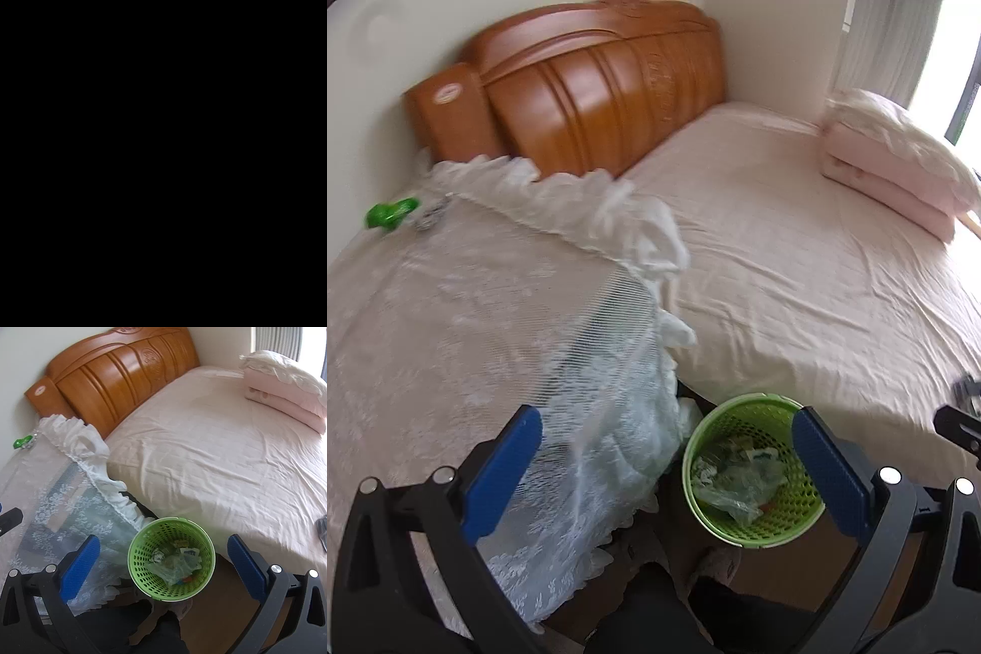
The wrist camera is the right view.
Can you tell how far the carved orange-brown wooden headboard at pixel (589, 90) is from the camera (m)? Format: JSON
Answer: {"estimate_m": 0.615}
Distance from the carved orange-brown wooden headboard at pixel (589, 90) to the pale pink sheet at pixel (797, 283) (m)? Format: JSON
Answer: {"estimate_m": 0.717}
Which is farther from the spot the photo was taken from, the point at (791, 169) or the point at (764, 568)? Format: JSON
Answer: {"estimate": "point at (791, 169)"}
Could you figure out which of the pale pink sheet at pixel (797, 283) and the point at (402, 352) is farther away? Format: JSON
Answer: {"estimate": "pale pink sheet at pixel (797, 283)"}
